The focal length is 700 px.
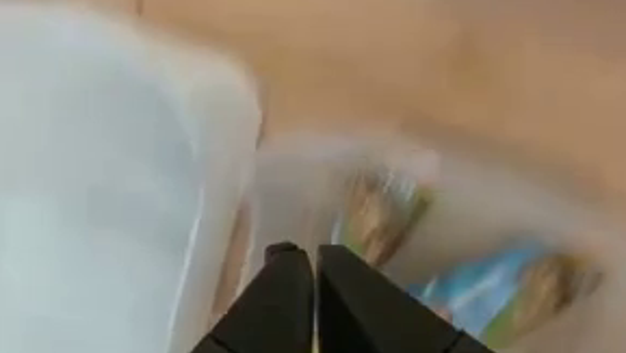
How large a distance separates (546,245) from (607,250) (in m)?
0.02

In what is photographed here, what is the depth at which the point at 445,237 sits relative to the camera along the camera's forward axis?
0.29 meters

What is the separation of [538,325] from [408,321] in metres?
0.20

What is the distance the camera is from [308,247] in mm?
314

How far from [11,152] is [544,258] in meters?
0.26

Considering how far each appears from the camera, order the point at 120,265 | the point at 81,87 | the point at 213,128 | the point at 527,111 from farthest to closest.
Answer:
the point at 120,265, the point at 81,87, the point at 527,111, the point at 213,128

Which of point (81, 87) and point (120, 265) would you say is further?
point (120, 265)

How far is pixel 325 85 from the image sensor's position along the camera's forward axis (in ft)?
0.96

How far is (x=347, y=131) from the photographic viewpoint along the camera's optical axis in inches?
11.58

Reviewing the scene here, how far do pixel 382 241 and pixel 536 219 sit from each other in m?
0.06

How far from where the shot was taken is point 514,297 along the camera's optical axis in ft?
0.85

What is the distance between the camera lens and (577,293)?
26.0 centimetres

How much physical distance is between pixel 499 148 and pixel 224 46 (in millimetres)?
121

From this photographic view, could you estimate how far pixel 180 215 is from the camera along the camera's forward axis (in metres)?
0.33

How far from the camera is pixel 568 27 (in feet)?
0.85

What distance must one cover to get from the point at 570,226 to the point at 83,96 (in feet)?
0.73

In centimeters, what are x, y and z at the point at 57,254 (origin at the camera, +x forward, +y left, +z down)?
(36.1, 13.4, 4.1)

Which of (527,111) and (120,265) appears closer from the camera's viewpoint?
(527,111)

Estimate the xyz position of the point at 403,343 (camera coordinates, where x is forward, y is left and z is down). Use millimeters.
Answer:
(73, -9, 17)

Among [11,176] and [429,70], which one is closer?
[429,70]

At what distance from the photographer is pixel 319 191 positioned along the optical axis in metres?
0.31

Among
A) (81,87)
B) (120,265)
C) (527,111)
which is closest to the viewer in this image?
(527,111)

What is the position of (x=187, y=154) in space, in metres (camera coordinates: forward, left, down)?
(0.319, 0.058, -0.010)
